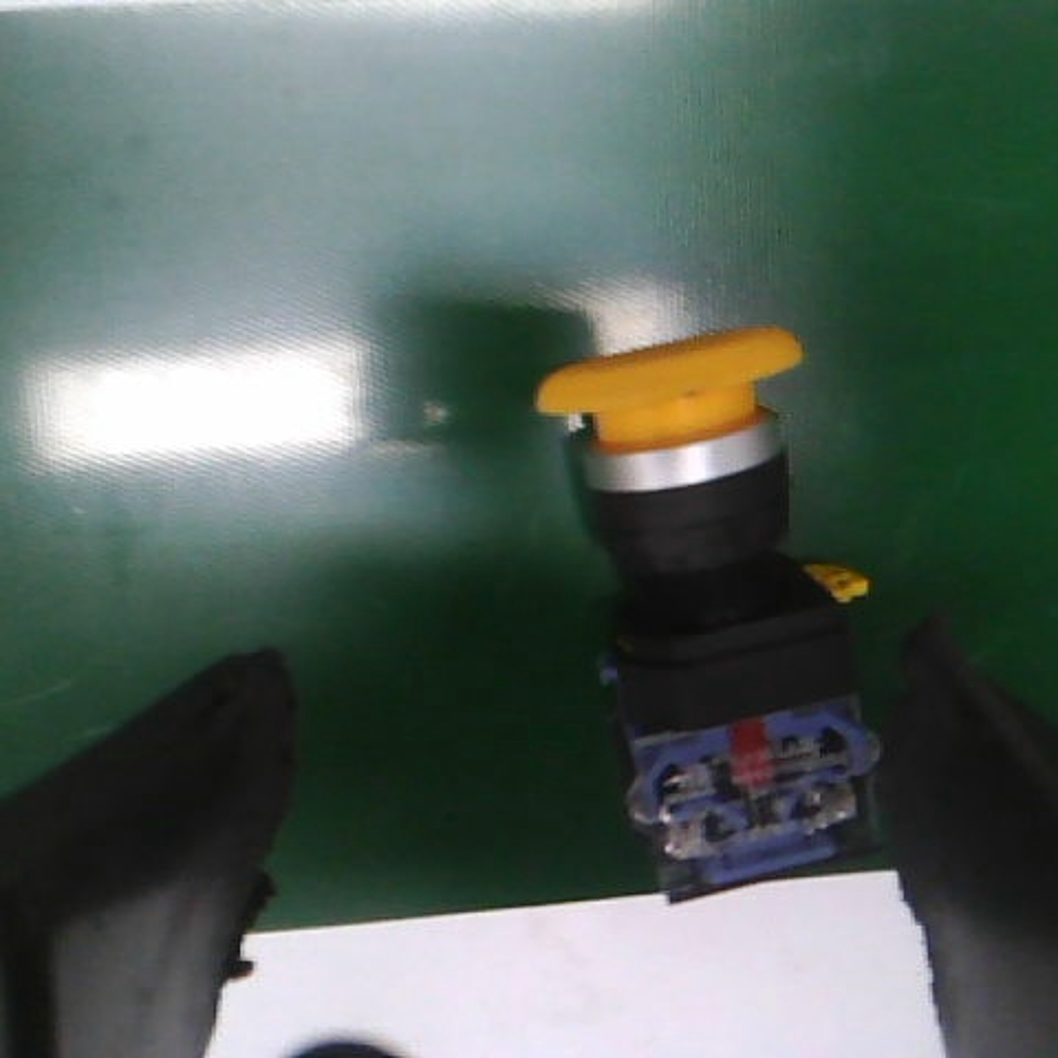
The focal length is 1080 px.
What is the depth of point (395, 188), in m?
0.169
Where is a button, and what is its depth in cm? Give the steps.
Position in the image: (721, 620)
Opposite edges: (668, 343), (788, 876)
Size in pixels = sqrt((788 - 668)**2 + (876 - 343)**2) = 546 px
Real size ~ 7.8 cm
Depth = focal length * real size / size in pixels = 1080 * 7.8 / 546 = 15.4 cm
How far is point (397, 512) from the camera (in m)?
0.174
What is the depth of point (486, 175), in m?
0.169
